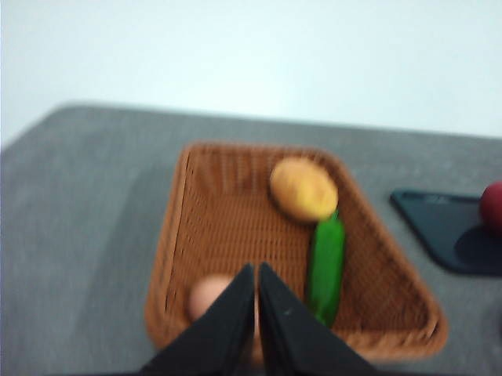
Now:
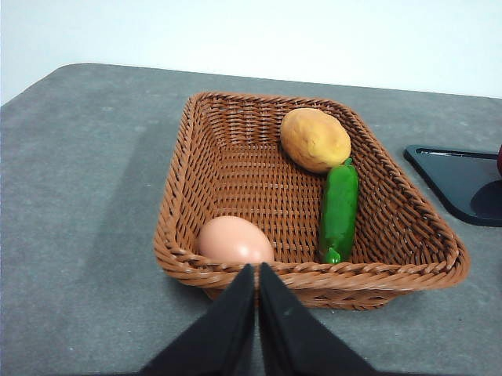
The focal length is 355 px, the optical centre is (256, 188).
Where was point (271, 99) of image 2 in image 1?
[261, 149]
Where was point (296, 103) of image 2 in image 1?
[285, 152]
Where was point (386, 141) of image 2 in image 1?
[372, 184]
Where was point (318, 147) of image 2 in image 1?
[306, 200]
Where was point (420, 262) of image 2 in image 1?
[403, 325]
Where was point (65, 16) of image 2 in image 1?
[63, 58]
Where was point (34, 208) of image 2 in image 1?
[28, 262]
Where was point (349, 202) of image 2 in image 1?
[335, 259]
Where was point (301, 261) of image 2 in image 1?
hidden
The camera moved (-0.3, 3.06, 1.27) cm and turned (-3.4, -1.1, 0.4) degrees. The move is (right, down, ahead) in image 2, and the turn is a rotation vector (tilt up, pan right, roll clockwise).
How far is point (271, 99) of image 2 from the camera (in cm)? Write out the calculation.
Same point in image 1: (261, 149)
Lens distortion: small
Without the rotation = (261, 149) rotated by (3.4, 1.1, -0.4) degrees = (268, 127)
Parallax in y = 127 - 99 = 28 px
Pixels from centre = 127 - 188 = -61 px
Depth = (focal length * move down - pixels from centre * move ahead) / parallax = (355 * 3.06 - (-61) * 1.27) / 28 = (1086.3 - (-77.47)) / 28 = 1163.77 / 28 = 41.6 cm
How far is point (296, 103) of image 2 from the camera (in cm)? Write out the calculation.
Same point in image 1: (285, 152)
Lens distortion: small
Without the rotation = (285, 152) rotated by (3.4, 1.1, -0.4) degrees = (292, 130)
Parallax in y = 130 - 103 = 27 px
Pixels from centre = 130 - 188 = -58 px
Depth = (focal length * move down - pixels from centre * move ahead) / parallax = (355 * 3.06 - (-58) * 1.27) / 27 = (1086.3 - (-73.66)) / 27 = 1159.96 / 27 = 43.0 cm
